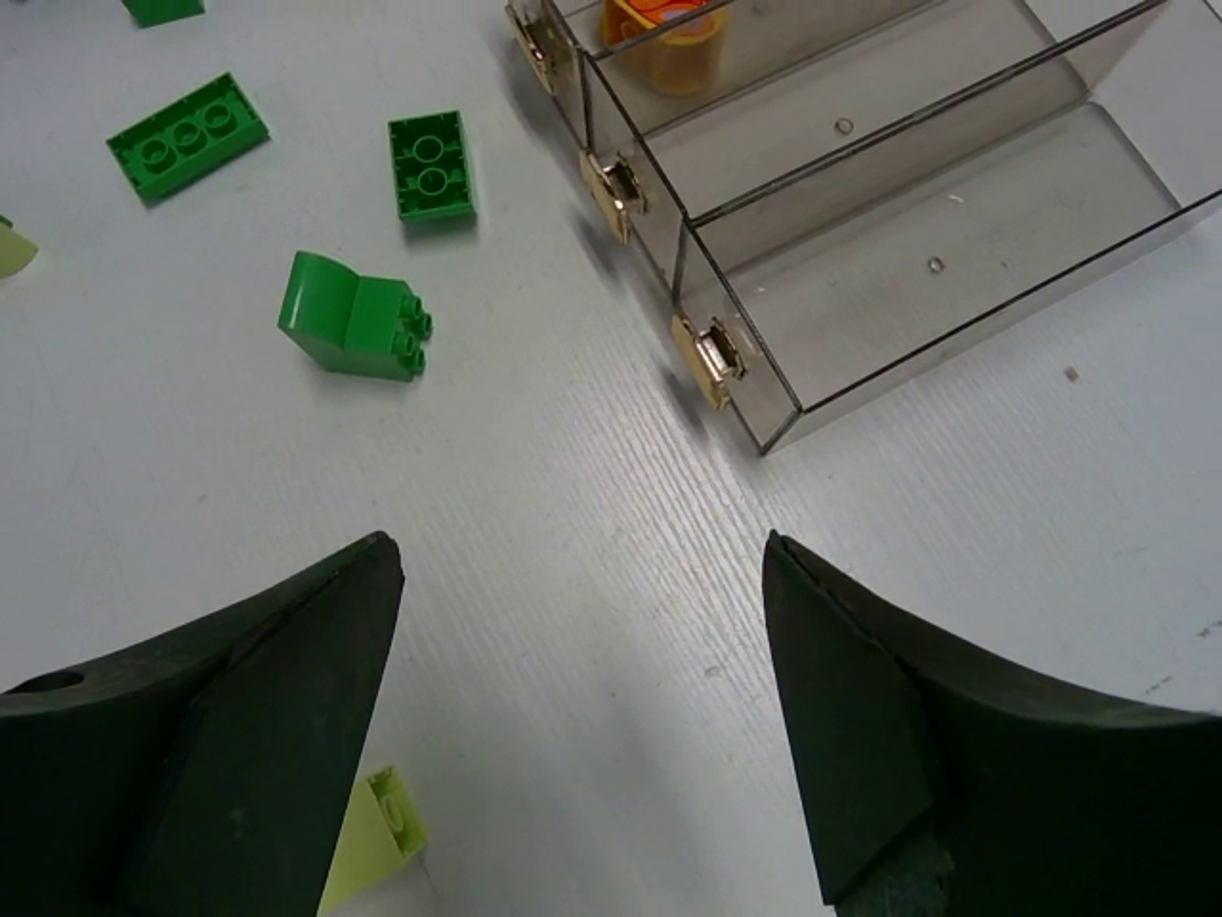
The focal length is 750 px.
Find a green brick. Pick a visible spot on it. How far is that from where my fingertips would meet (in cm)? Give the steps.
Where the fingertips would meet: at (580, 553), depth ≈ 14.9 cm
Green brick: at (184, 142), depth ≈ 34.3 cm
Forward = object depth − fingertip depth = 34.3 − 14.9 = 19.4 cm
Right of the fingertips ≈ -19.2 cm
Down from the fingertips ≈ -16.8 cm
Straight-line distance = √(forward² + right² + down²) = √(19.4² + (-19.2)² + (-16.8)²) = 32.1 cm
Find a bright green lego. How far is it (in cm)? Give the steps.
Position in the image: (363, 325)
Edges: (285, 300), (420, 342)
Apparent size = √((420 − 285)² + (342 − 300)²) = 141 px
Physical size ≈ 5.2 cm
Distance from the camera = focal length × physical size / apparent size = 750 × 5.2 / 141 = 27.7 cm
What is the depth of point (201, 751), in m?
0.078
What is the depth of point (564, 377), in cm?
31.8
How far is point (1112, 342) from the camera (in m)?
0.318
